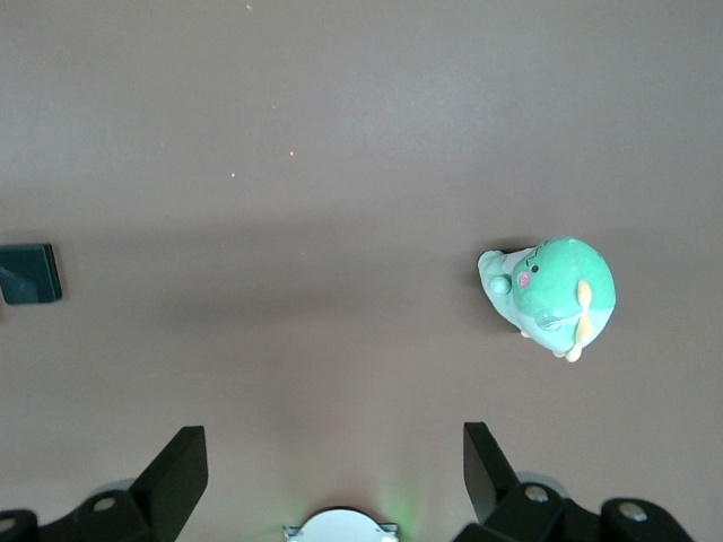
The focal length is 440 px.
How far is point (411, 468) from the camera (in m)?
0.70
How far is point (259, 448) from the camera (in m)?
0.69
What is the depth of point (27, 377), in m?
0.66
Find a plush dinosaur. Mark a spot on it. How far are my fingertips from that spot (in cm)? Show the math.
Where the fingertips would meet: at (335, 431), depth ≈ 16.4 cm
Plush dinosaur: at (554, 288), depth ≈ 44.2 cm
Forward = object depth − fingertip depth = 44.2 − 16.4 = 27.8 cm
Right of the fingertips ≈ 20.3 cm
Down from the fingertips ≈ -4.4 cm
Straight-line distance = √(forward² + right² + down²) = √(27.8² + 20.3² + (-4.4)²) = 34.7 cm
